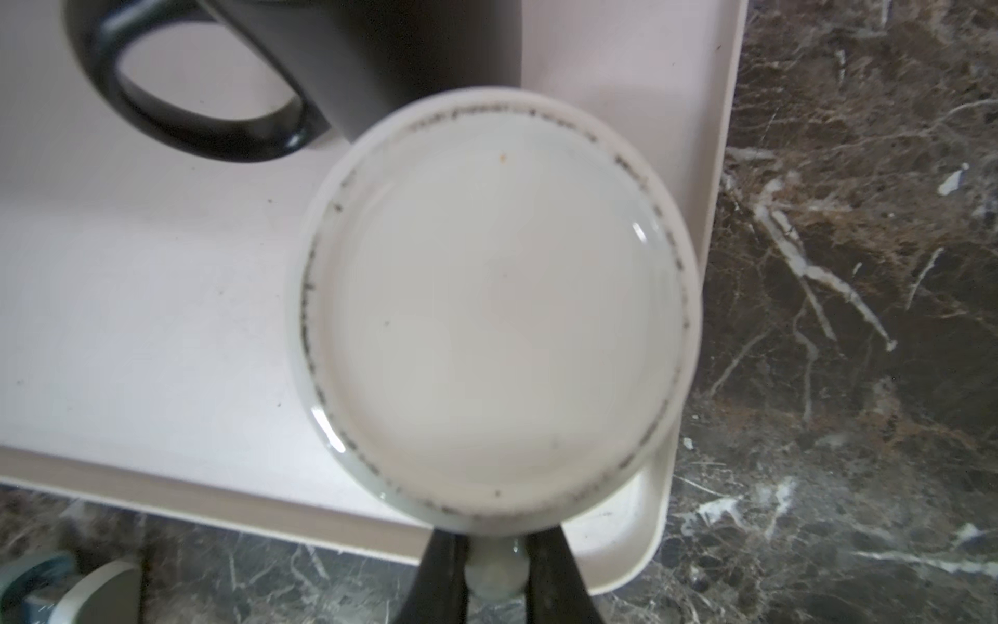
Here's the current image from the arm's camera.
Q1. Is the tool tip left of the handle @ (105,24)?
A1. No

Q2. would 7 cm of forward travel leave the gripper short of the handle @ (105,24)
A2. No

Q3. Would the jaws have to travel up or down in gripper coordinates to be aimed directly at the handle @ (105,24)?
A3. Up

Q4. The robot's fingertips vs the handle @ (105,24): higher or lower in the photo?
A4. Lower

